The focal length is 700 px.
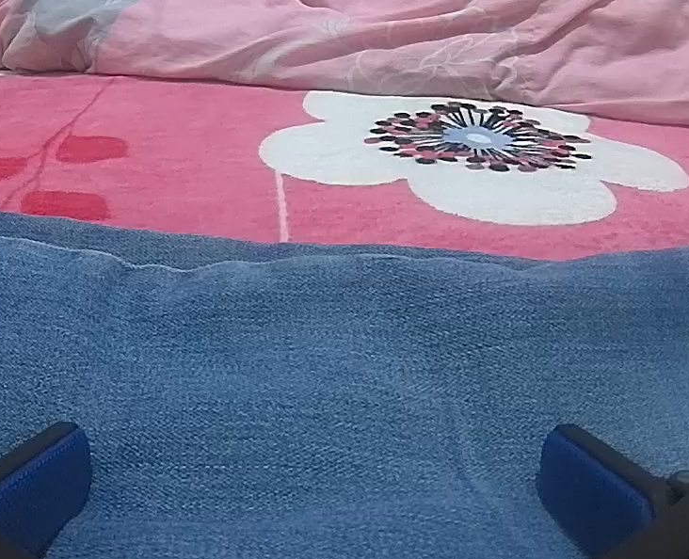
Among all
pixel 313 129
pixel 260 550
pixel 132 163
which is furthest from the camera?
pixel 313 129

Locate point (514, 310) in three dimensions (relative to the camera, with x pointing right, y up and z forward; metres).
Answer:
(0.045, -0.008, 0.182)

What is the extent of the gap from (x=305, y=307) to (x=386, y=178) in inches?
6.86

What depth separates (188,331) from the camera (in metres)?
0.186

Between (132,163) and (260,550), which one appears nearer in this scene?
(260,550)

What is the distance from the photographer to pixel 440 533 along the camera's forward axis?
0.130 m

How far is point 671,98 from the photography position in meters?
0.465

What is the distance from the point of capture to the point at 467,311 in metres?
0.185

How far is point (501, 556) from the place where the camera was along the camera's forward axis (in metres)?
0.123

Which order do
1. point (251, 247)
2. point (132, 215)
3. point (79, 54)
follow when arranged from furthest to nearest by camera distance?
point (79, 54)
point (132, 215)
point (251, 247)

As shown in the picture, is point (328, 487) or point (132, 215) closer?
point (328, 487)

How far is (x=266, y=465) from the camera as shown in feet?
0.482

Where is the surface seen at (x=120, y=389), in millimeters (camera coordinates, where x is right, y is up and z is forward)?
(-55, -27, 165)

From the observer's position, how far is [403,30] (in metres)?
0.486

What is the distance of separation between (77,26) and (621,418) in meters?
0.536

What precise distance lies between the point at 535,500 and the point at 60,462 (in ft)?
0.309

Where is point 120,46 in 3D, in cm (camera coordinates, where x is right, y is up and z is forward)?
(-17.6, 18.5, 52.0)

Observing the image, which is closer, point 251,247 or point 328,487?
point 328,487

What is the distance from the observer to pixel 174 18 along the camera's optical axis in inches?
20.39

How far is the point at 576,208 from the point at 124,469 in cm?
24.5

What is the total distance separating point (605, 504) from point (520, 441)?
2.06 inches

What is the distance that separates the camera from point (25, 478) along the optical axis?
3.92 inches

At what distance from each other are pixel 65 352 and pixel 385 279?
3.49 inches
